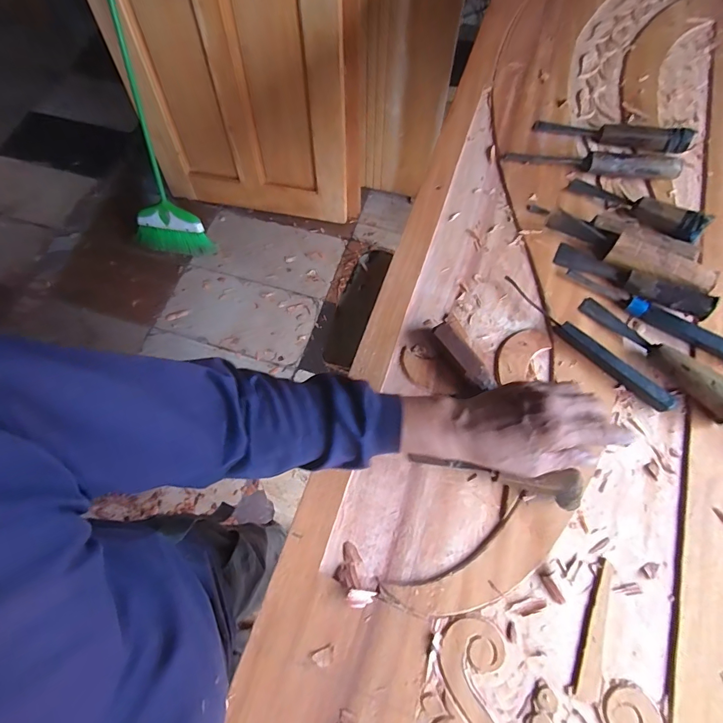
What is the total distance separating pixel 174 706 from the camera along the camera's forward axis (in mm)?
298

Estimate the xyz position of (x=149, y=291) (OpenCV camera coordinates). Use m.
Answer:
(-0.848, -0.280, 1.611)

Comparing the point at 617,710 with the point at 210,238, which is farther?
the point at 210,238

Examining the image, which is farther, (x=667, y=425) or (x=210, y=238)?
(x=210, y=238)

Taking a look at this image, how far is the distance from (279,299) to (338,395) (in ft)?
4.124

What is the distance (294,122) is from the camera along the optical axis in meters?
1.427

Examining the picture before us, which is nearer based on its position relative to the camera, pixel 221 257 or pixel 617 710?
pixel 617 710

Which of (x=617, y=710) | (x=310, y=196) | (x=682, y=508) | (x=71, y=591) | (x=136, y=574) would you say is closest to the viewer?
(x=71, y=591)

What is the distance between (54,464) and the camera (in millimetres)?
203

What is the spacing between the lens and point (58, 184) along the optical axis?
5.872 ft

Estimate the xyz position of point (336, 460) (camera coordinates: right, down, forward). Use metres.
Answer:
(-0.026, 0.102, 0.412)

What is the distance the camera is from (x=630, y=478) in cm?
45.9

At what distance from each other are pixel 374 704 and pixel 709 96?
99.3 centimetres

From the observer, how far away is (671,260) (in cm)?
51.8

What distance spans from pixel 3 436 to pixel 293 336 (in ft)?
4.491

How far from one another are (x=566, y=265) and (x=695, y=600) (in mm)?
407

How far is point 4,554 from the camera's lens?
7.03 inches

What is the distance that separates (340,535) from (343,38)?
4.574 ft

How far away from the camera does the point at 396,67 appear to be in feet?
4.215

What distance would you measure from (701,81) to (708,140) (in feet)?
0.462

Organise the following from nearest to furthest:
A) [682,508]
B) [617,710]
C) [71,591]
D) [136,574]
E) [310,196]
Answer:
[71,591] → [136,574] → [617,710] → [682,508] → [310,196]

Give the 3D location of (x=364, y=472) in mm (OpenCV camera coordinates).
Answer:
(4, 128, 466)

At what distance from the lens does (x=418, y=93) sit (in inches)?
52.47
